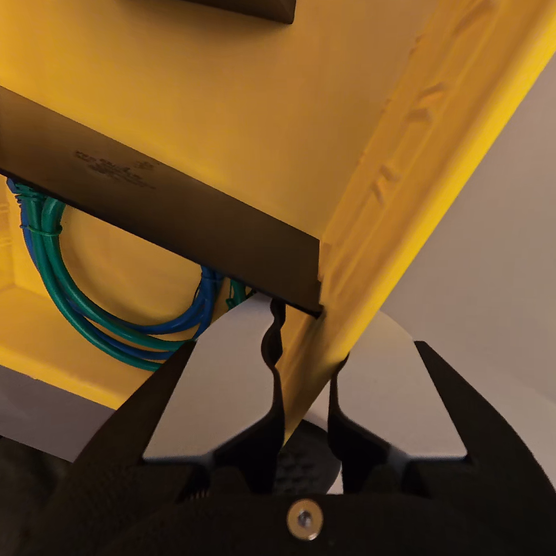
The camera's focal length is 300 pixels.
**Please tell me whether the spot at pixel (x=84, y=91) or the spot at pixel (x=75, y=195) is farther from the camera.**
spot at pixel (x=84, y=91)

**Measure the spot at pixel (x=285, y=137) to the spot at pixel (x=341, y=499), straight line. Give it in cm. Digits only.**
15.3

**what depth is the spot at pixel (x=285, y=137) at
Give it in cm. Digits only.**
15.8

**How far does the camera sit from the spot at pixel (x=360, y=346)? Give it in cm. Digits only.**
9.0

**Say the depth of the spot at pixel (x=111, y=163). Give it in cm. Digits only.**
14.8

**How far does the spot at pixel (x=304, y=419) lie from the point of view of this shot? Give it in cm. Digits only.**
24.1

